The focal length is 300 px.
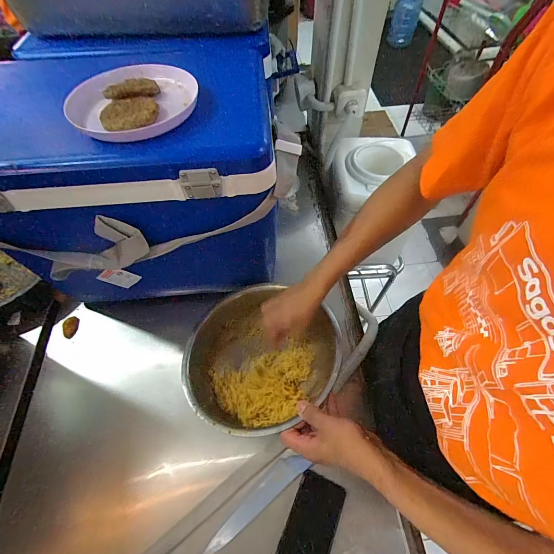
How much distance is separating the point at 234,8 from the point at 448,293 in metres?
0.605

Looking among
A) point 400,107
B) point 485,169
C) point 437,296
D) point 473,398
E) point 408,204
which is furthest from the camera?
point 400,107

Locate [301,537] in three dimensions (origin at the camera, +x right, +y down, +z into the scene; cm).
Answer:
(3.9, 41.1, 47.6)

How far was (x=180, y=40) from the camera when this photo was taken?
0.582 m

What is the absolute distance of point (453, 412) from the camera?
0.965ft

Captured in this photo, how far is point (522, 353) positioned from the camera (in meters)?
0.234

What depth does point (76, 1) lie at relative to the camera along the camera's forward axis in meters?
0.538

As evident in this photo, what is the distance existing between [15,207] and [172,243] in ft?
0.704

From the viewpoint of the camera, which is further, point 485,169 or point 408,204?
point 408,204

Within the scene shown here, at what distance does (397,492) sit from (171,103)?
58.4 centimetres

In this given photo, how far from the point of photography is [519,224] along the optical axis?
9.08 inches

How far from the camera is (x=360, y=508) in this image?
49.0 cm

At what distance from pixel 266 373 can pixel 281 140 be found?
16.03 inches

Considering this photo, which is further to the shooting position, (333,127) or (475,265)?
(333,127)

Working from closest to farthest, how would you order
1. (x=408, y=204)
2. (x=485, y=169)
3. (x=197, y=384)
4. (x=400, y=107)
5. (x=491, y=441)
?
(x=491, y=441) → (x=485, y=169) → (x=408, y=204) → (x=197, y=384) → (x=400, y=107)

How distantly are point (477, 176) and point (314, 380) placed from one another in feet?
1.345

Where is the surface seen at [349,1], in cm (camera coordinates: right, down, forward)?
(19.3, -73.6, 80.6)

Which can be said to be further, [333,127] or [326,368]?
[333,127]

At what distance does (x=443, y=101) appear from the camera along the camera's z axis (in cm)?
207.1

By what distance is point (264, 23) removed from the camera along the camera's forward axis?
58.2cm

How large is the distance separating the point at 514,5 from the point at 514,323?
7.405 feet

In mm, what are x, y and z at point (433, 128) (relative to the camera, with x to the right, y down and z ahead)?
(1065, -1012, 2047)

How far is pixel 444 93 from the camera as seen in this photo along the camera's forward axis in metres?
2.034
